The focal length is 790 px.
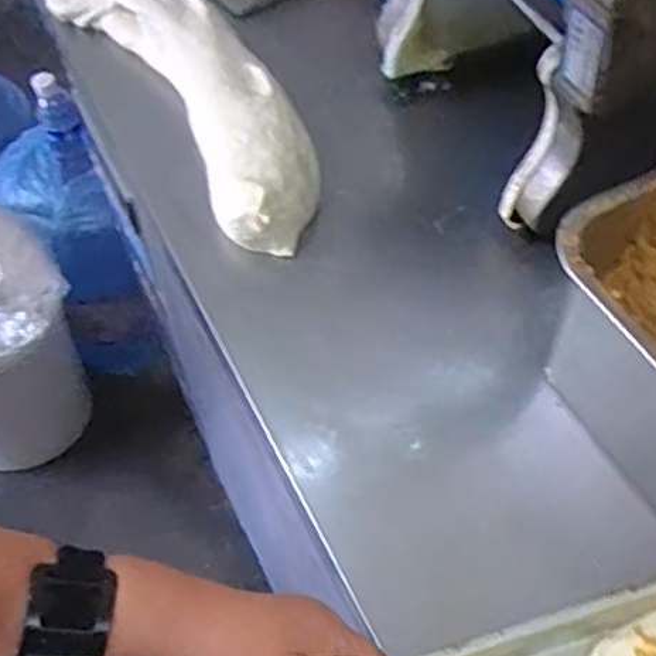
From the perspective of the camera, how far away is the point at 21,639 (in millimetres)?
343

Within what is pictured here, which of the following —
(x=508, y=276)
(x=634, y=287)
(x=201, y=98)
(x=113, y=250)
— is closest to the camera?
(x=634, y=287)

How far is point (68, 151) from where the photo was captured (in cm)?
138.1

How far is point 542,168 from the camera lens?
2.240ft

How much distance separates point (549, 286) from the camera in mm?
709

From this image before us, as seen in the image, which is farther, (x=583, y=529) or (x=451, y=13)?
(x=451, y=13)

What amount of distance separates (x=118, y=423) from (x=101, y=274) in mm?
304

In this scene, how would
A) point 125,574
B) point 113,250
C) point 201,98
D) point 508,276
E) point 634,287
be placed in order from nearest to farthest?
1. point 125,574
2. point 634,287
3. point 508,276
4. point 201,98
5. point 113,250

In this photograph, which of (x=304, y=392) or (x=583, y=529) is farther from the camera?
(x=304, y=392)

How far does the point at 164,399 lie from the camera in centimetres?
157.5

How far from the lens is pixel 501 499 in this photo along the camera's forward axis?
2.203 ft

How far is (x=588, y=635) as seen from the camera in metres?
0.40

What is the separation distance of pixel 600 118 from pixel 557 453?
0.862ft

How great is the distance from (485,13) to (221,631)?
2.240 feet

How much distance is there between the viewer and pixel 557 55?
1.968 ft

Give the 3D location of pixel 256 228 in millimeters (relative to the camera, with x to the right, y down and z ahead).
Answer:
(-59, -82, 710)

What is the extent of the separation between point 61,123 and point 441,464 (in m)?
0.91

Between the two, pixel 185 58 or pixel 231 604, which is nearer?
pixel 231 604

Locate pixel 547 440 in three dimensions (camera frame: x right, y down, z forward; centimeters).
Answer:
(18.5, 9.5, 64.4)

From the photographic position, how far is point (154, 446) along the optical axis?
148.8 cm

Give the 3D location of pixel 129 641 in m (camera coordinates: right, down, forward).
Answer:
(-0.091, 0.144, 0.353)

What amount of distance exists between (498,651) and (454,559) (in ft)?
1.01

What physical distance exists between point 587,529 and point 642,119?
33.2 centimetres
